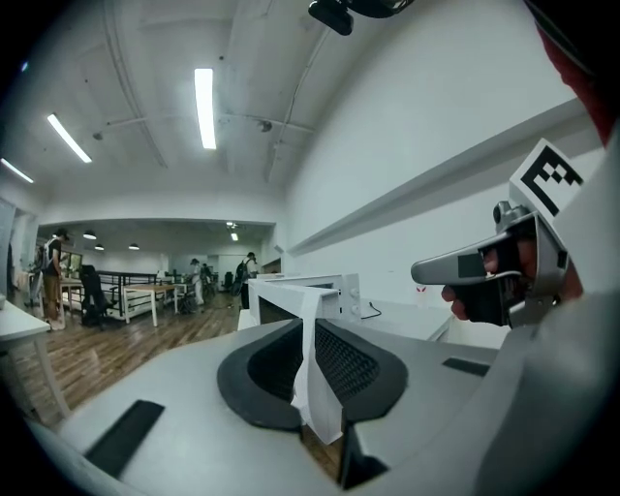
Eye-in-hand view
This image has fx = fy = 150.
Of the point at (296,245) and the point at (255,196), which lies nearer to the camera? The point at (296,245).
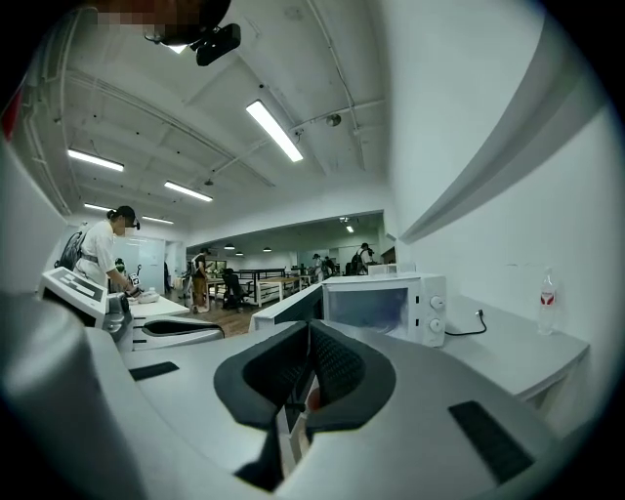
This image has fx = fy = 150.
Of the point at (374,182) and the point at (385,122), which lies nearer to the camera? The point at (385,122).
